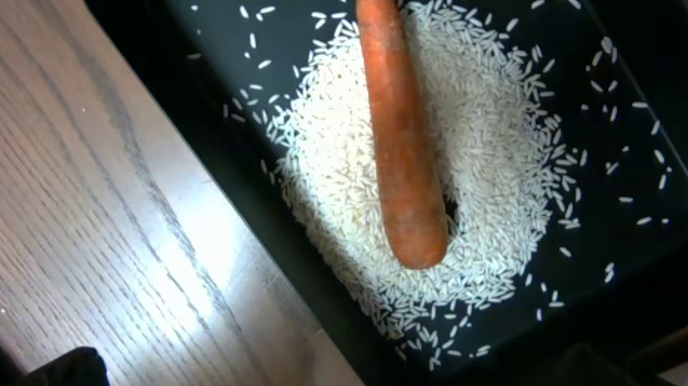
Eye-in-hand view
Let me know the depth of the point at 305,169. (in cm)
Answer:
That's 23.6 cm.
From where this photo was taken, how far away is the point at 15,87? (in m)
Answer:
I'd say 0.240 m.
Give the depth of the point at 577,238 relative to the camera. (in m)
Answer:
0.237 m.
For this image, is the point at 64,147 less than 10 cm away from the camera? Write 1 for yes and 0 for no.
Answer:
0
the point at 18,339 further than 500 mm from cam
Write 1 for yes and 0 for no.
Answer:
0
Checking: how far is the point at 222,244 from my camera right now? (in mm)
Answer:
249 mm or so.
